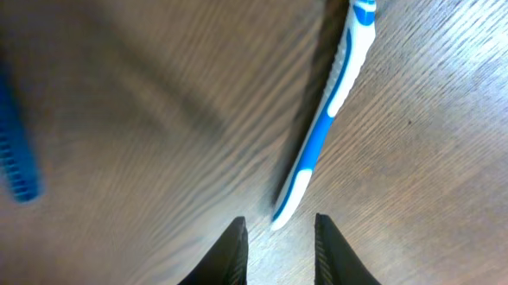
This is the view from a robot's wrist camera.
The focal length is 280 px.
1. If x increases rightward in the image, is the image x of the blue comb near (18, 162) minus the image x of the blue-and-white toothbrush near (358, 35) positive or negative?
negative
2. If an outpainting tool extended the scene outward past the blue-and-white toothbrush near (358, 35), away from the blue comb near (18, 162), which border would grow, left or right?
right
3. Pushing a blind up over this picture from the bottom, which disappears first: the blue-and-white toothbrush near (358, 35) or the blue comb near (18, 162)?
the blue comb
